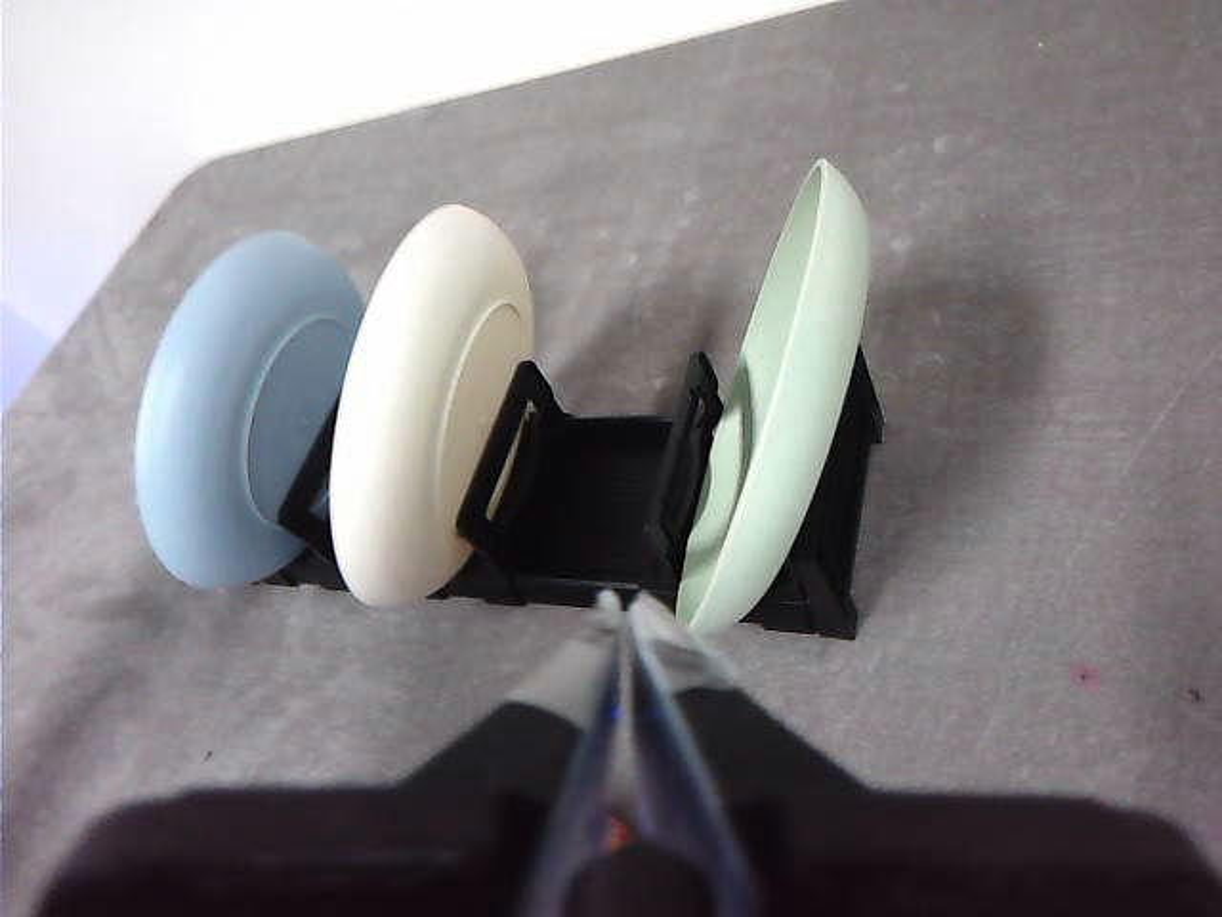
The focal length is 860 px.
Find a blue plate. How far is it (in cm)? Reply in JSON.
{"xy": [243, 381], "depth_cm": 41.7}
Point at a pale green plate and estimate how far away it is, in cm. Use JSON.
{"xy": [804, 333], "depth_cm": 27.0}
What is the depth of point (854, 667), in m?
0.375
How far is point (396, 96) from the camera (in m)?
0.857
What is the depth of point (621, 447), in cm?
49.4
